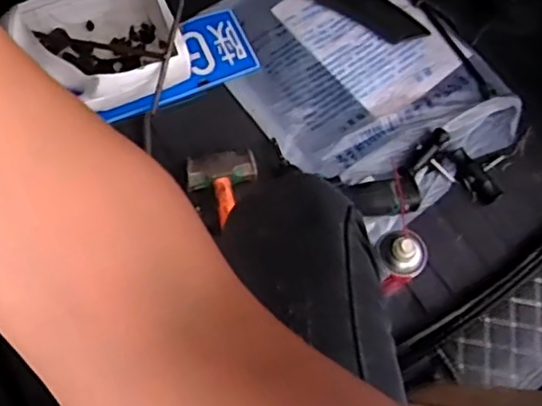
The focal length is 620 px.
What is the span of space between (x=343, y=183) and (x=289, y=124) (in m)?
0.136

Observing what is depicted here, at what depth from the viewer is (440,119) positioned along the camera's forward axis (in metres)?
1.060

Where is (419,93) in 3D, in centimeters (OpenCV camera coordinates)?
(25.1, -18.7, 107.7)

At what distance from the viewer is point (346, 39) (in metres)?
1.099

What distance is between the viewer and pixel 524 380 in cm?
89.4

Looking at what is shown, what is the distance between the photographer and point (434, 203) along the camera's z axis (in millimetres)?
1009

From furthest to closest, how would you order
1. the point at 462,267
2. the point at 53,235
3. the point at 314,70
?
1. the point at 314,70
2. the point at 462,267
3. the point at 53,235

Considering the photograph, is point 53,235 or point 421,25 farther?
point 421,25

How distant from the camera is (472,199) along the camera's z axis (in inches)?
39.91

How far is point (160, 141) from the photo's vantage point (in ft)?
3.275

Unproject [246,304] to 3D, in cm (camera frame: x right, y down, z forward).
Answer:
(-1.0, 4.0, 25.1)

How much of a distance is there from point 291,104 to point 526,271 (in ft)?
1.444

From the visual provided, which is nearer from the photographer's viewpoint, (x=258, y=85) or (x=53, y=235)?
(x=53, y=235)

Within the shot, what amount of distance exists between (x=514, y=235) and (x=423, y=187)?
0.495ft

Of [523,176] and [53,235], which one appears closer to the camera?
[53,235]

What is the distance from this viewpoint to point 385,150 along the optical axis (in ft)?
3.340

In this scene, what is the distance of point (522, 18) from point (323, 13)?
0.336m

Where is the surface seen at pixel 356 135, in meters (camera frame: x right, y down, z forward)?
(0.138, -0.112, 1.031)

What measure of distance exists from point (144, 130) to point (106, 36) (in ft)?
0.651

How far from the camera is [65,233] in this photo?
0.233 meters

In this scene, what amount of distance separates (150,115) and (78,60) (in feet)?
0.542

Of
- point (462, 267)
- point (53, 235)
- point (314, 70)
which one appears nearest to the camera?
point (53, 235)

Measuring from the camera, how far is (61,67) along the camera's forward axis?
0.922 metres
